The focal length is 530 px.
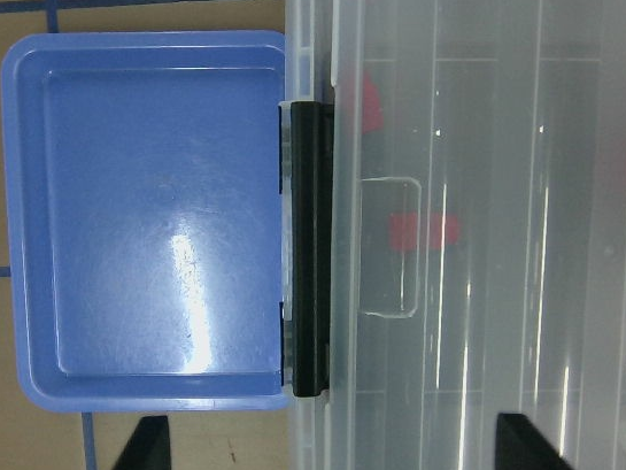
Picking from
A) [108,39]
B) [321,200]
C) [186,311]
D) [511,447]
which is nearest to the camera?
[511,447]

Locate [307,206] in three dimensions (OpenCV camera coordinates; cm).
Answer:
(-0.4, -1.7, 31.7)

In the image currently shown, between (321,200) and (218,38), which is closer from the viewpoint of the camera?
(321,200)

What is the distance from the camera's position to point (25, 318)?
467 millimetres

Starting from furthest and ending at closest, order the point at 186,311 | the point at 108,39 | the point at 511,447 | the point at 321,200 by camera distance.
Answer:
the point at 186,311, the point at 108,39, the point at 321,200, the point at 511,447

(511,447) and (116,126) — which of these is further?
(116,126)

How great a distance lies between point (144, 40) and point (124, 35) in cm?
1.8

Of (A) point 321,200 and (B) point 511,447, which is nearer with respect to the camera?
(B) point 511,447

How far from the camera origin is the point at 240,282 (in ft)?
1.621

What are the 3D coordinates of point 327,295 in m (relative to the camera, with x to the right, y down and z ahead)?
(0.009, 0.037, 0.326)

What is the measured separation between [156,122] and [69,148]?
8.4cm

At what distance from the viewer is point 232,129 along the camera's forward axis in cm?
48.0

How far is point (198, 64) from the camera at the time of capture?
469 mm

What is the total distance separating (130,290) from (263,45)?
0.252 metres

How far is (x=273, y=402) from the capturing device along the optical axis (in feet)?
1.589

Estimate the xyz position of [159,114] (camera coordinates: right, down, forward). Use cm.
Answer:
(-14.0, -11.0, 47.6)

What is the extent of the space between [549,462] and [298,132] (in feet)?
0.754

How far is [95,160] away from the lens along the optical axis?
0.479 meters

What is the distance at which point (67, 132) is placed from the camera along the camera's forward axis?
0.476 meters

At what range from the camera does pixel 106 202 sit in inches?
19.01

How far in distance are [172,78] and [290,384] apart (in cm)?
29.5

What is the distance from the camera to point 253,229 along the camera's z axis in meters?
0.490

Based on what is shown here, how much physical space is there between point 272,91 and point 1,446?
0.427 meters
